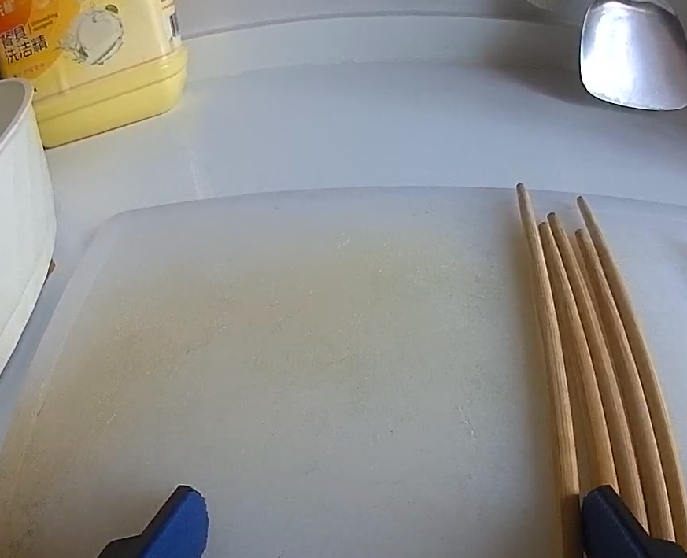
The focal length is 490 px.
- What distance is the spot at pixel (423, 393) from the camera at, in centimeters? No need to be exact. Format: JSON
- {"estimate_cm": 13}
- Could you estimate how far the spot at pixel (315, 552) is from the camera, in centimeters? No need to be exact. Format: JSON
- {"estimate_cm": 10}
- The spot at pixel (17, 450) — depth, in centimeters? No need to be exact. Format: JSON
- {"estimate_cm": 13}
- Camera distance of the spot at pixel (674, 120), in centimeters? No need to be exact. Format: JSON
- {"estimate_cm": 29}
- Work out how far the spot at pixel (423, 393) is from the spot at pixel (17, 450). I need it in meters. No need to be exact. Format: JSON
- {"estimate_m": 0.14}
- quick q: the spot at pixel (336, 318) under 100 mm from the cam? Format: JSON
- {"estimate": false}
